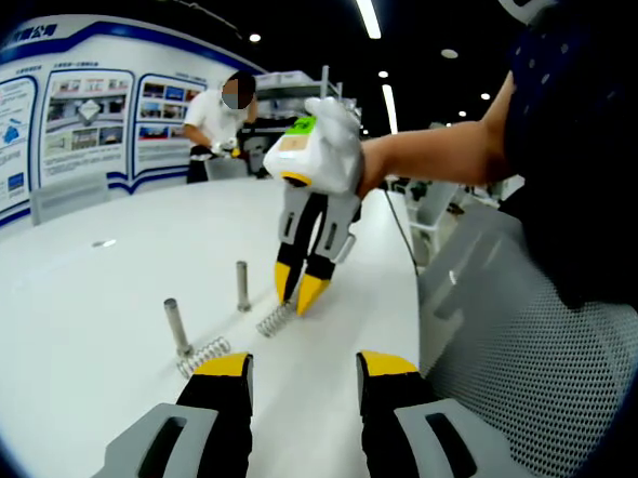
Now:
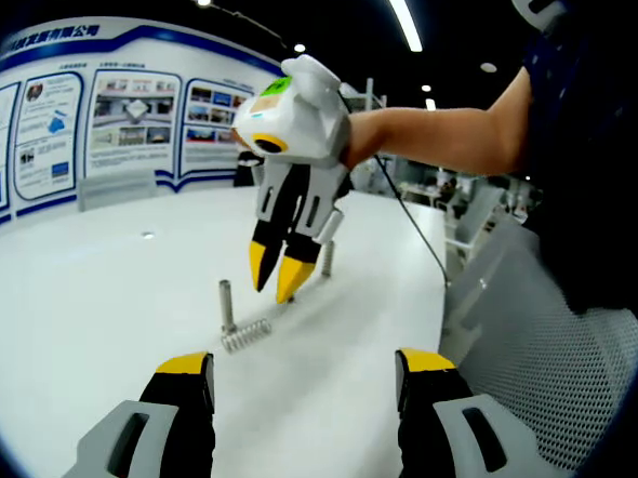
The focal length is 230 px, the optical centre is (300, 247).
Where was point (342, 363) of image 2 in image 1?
[319, 375]
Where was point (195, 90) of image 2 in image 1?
[147, 86]
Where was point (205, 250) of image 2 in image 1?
[160, 257]
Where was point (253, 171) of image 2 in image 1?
[207, 166]
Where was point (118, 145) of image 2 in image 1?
[71, 149]
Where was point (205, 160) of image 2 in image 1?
[158, 158]
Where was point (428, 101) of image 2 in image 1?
[385, 87]
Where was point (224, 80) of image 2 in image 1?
[177, 74]
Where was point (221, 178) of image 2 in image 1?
[174, 176]
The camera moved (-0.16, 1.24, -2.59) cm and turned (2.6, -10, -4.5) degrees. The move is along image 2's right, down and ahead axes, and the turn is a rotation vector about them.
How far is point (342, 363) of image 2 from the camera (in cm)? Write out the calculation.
Match in image 1: (319, 375)
Lens distortion: too large to triangulate
Estimated depth ≈ 19.6 cm
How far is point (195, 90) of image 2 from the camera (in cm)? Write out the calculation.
Match in image 1: (147, 86)
Lens distortion: too large to triangulate
Estimated depth ≈ 179.8 cm
